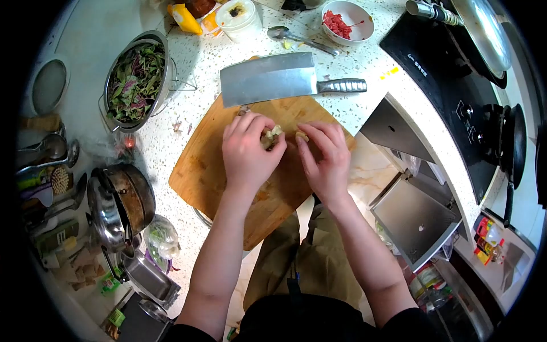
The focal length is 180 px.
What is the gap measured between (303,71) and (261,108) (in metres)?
0.116

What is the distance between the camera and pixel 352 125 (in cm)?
35.4

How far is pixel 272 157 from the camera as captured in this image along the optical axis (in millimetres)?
293

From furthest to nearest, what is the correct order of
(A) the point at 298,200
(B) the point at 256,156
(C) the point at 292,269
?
(C) the point at 292,269, (A) the point at 298,200, (B) the point at 256,156

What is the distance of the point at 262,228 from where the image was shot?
410 mm

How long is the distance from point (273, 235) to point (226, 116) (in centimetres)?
53.9

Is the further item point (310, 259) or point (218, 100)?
point (310, 259)

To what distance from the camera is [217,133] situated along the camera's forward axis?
0.362 metres

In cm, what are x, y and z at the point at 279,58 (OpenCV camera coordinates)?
(-0.7, -22.1, 31.4)

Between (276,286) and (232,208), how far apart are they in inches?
13.69

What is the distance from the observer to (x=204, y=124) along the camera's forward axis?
0.361 metres

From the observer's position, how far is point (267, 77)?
326mm

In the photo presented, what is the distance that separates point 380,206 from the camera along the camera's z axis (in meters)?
1.109

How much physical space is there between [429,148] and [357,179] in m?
0.838

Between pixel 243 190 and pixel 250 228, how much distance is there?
0.187 m

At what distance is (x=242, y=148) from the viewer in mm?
259

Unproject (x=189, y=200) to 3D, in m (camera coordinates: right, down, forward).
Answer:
(-0.247, 0.093, 0.408)

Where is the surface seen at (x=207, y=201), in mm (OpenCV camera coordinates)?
(-189, 91, 404)

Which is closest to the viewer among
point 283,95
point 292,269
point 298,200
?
point 283,95

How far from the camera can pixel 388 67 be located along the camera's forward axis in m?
0.312

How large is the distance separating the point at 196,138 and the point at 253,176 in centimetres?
19.5

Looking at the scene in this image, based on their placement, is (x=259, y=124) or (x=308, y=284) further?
(x=308, y=284)
